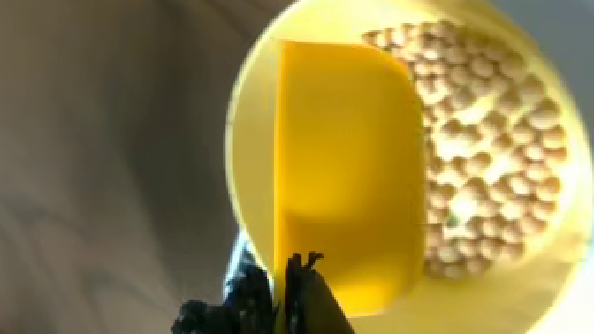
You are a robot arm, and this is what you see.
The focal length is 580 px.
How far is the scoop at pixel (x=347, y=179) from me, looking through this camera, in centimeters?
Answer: 11.5
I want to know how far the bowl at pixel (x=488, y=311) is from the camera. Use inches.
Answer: 7.2
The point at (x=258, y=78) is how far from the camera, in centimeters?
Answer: 20.0
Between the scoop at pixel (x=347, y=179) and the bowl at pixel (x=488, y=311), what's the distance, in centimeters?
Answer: 9.3
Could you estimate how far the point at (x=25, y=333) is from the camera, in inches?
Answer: 19.2
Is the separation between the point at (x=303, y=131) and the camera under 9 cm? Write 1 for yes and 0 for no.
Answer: 0
